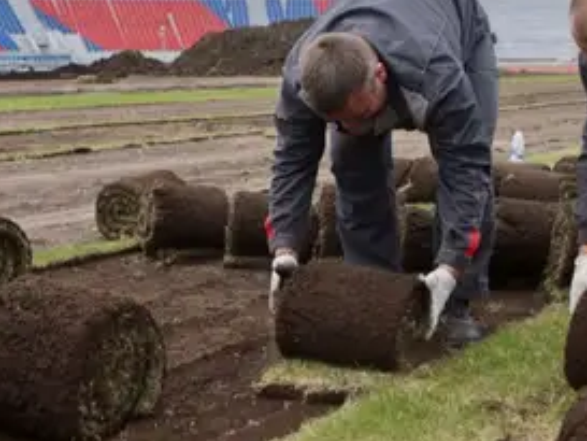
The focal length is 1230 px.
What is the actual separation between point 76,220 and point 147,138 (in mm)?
8723

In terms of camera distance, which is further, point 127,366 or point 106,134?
point 106,134

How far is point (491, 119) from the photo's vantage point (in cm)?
614

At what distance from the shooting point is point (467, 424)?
4836 millimetres

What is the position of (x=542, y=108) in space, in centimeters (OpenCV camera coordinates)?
(568, -255, 2784)

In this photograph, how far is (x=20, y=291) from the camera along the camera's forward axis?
16.6ft

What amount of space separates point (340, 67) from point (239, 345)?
1902 mm

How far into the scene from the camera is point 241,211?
27.3ft

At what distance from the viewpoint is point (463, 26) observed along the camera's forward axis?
6258mm

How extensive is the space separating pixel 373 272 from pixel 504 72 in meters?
48.8

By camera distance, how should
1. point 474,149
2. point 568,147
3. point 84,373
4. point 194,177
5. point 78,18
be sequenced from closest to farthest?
point 84,373
point 474,149
point 194,177
point 568,147
point 78,18

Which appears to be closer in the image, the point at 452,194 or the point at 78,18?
the point at 452,194

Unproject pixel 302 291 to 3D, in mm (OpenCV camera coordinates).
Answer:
(40, 327, 5730)

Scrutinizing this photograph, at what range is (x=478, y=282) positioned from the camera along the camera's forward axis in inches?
254

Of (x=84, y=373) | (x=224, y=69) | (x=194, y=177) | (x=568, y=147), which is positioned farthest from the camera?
(x=224, y=69)

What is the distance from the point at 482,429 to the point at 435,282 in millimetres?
1030

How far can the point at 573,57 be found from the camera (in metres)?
64.7

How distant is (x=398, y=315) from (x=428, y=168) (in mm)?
4006

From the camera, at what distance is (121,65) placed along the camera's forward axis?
1896 inches

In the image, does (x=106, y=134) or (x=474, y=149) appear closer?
(x=474, y=149)

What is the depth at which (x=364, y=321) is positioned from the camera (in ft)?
18.3

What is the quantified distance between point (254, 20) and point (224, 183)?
6360 cm

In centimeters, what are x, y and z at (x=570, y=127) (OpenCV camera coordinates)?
(499, -167, 2199)
